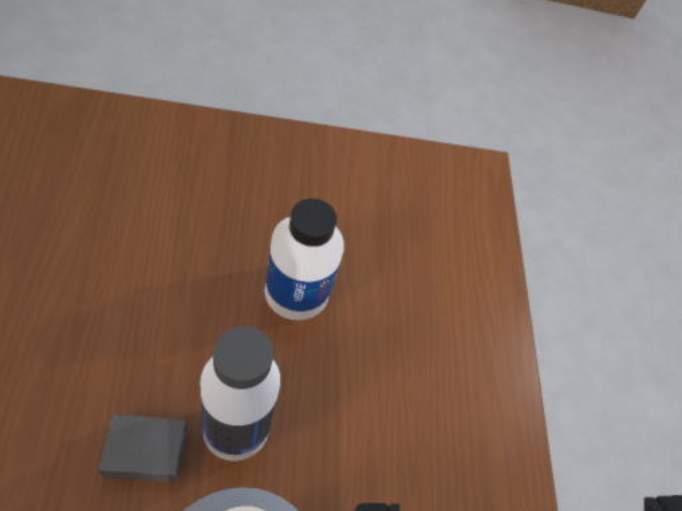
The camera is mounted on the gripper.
**Question:** Need the farther of the surface at (x=594, y=323) and the surface at (x=283, y=454) from the camera.
**Answer:** The surface at (x=594, y=323)

**Question:** Which is the far one, the bottle near (x=239, y=393) or the block near (x=144, y=448)?
**Answer:** The block

**Question:** depth of the surface at (x=437, y=117)
**Answer:** 1749mm

**Question:** distance camera the surface at (x=158, y=155)
**Answer:** 566mm

**Question:** Check if the surface at (x=59, y=365) is closer to camera than the surface at (x=626, y=411).
**Answer:** Yep

**Question:** Tell me how far into the scene the surface at (x=86, y=376) sits, measured from the camera.
**Answer:** 464mm

